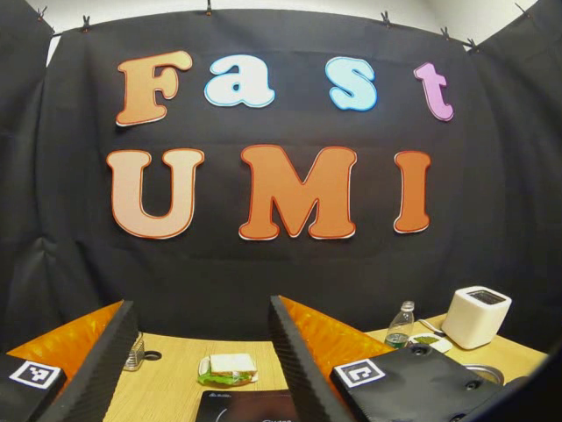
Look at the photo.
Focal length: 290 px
> Measure how much further back point (288, 247) is relative to point (411, 306). Report lengths in mm. Roughly is fine.
302
> Camera distance of point (358, 350)? Report lengths in mm. Roughly is fine.
98
> Point (134, 119) and point (345, 125): which one is nearer to the camera?
point (134, 119)
> I'd like the distance from the camera to point (28, 45). Report lengths in mm. Roughly is fine.
489
> how far away is point (160, 53) from the camera in this shot
Report lengths in mm. Roughly is fine.
762
> I need the actual distance from point (28, 45) to point (345, 125), not the on-screen one. Report lengths in mm. Roughly is fine.
1155
